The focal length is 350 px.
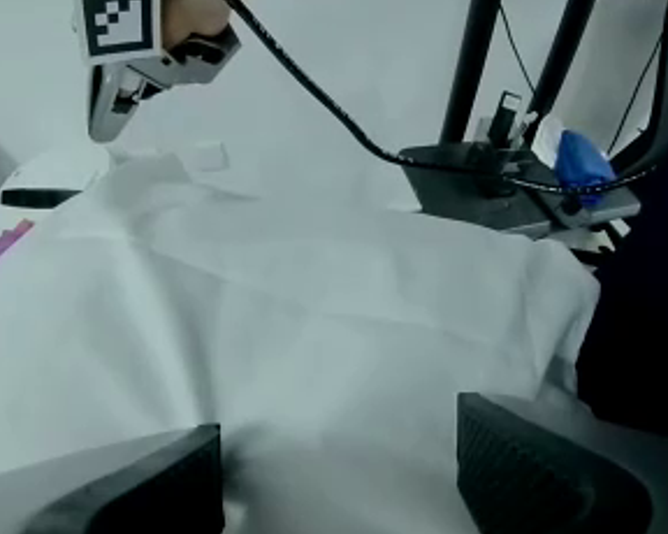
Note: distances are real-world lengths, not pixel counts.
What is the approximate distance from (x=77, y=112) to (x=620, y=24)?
60.47 inches

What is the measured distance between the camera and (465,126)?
0.634 meters

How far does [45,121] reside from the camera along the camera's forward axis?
0.759 metres

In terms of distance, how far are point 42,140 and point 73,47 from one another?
329 millimetres

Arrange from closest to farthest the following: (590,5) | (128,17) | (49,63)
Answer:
(128,17) → (590,5) → (49,63)

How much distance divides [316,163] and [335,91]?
0.233 metres

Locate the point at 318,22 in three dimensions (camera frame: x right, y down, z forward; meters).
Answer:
(-0.035, -0.548, 0.679)

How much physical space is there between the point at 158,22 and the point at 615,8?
1.144 m

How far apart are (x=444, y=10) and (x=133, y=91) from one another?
0.730 m

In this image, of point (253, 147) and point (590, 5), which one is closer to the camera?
point (590, 5)

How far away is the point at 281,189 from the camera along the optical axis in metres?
1.077

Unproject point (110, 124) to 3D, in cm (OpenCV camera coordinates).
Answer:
(-21.9, -13.6, 29.1)

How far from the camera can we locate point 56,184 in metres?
0.726

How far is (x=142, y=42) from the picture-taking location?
22.3 cm

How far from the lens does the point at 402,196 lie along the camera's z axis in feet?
3.654

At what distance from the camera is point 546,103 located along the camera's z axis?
0.621 m

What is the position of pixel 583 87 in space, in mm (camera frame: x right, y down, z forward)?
(773, -542, 863)

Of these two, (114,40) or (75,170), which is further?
(75,170)

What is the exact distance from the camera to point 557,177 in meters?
0.595

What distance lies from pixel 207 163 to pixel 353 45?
0.531 m

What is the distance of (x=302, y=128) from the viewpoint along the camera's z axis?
901 mm

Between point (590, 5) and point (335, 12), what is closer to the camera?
point (590, 5)

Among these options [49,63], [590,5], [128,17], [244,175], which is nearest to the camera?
[128,17]
